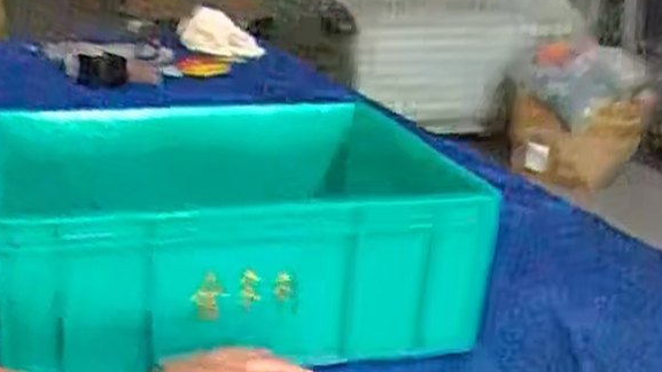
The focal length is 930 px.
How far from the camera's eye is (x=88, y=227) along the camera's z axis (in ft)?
2.13

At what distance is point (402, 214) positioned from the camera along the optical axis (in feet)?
2.40

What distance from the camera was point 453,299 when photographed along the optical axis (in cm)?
80.3

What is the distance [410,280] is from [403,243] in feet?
0.13

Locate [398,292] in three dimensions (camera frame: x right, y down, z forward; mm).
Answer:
(55, 88, 773)

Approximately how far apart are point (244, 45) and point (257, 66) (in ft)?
0.32

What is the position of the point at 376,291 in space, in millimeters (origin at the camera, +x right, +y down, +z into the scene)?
(37, 86, 762)

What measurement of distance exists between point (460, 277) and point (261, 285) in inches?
7.16

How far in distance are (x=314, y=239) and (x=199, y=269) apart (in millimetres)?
91

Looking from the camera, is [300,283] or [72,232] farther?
[300,283]

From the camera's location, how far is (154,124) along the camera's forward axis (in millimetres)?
989

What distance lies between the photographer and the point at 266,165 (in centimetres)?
98.0

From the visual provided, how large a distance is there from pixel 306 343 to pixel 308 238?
0.11 meters

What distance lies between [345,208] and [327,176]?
27.9 centimetres

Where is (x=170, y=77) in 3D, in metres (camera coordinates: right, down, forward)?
(-0.309, -0.208, 1.767)

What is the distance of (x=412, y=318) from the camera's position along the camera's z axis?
0.79 m

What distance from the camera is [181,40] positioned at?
6.764 feet

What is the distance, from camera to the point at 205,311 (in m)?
0.73

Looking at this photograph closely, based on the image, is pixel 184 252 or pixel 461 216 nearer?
pixel 184 252

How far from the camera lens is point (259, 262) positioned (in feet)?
2.31
